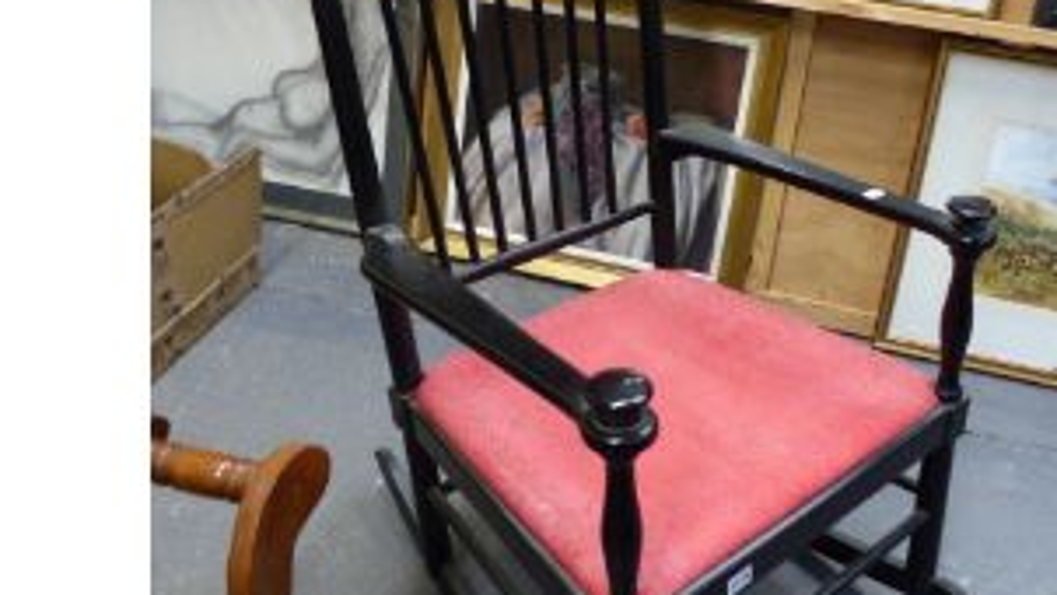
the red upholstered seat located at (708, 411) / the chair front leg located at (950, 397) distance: 0.30 metres
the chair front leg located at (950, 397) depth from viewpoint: 1.38 metres
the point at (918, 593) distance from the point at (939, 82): 0.85 metres
